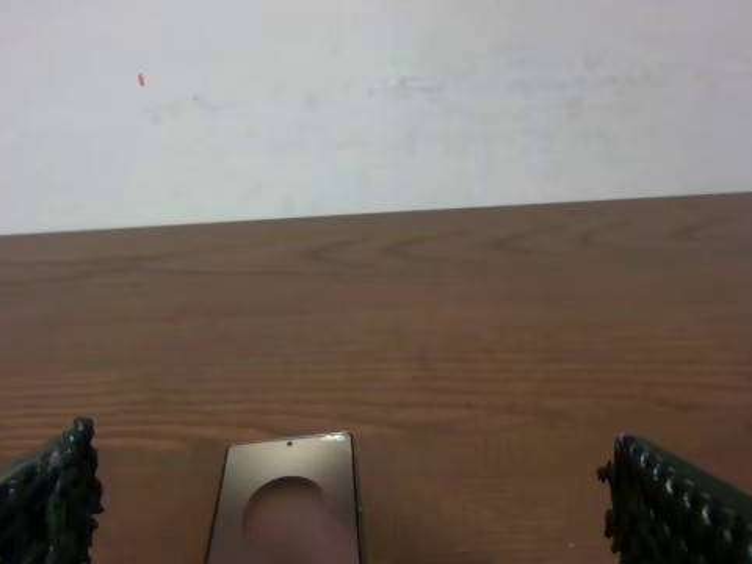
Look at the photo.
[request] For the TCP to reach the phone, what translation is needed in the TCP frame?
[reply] 0.041 m left / 0.162 m down / 0.116 m forward.
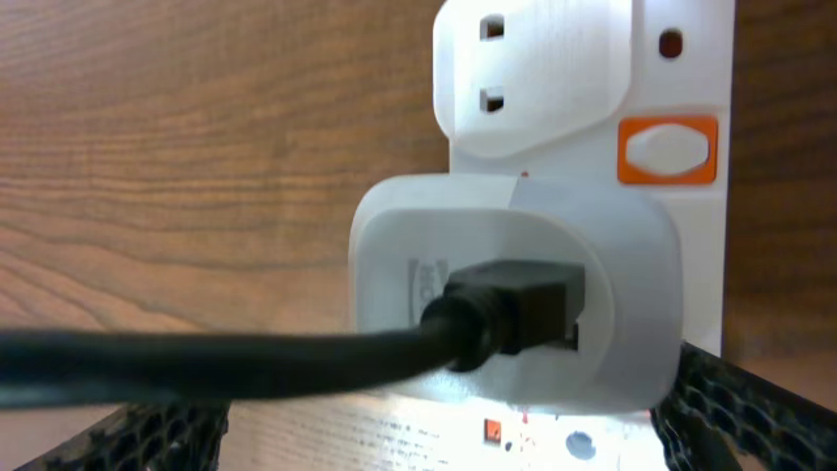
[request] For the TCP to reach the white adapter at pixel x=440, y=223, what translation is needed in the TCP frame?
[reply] 0.005 m right / 0.038 m up / 0.005 m forward.
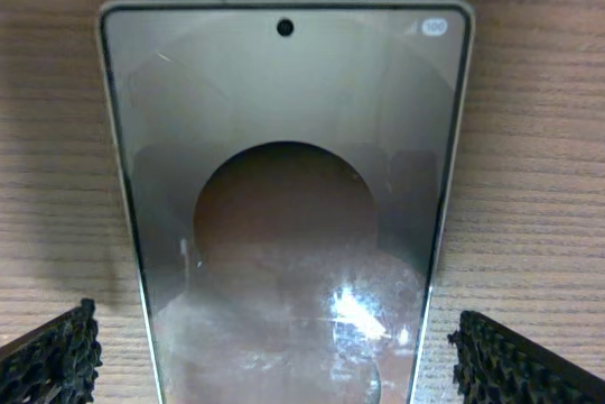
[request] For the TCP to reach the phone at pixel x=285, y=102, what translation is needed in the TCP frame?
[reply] 0.001 m right / 0.057 m up / 0.010 m forward.
